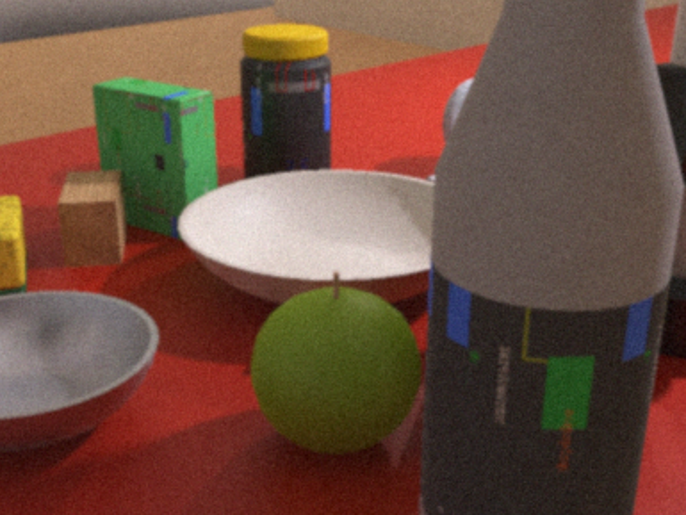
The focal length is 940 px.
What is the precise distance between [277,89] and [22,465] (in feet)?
1.066

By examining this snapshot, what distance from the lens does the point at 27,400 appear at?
0.389 m

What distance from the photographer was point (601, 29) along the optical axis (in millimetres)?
205

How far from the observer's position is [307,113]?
2.026 ft

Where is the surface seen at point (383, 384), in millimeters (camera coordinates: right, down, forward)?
(15, 45, 335)

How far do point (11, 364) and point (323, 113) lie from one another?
0.291 m

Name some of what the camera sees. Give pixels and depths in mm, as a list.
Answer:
- box (157,148): 550 mm
- jar (285,100): 610 mm
- bottle (549,273): 213 mm
- block (93,218): 518 mm

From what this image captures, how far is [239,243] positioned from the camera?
1.739 ft

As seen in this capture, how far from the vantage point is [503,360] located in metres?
0.225

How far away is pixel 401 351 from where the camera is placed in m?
0.342

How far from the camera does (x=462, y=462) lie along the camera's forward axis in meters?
0.243

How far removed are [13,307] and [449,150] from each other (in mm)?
260

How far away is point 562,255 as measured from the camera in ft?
0.692

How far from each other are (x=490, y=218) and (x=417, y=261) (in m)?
0.308

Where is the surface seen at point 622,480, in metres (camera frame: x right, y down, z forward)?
(0.072, 0.057, 0.243)
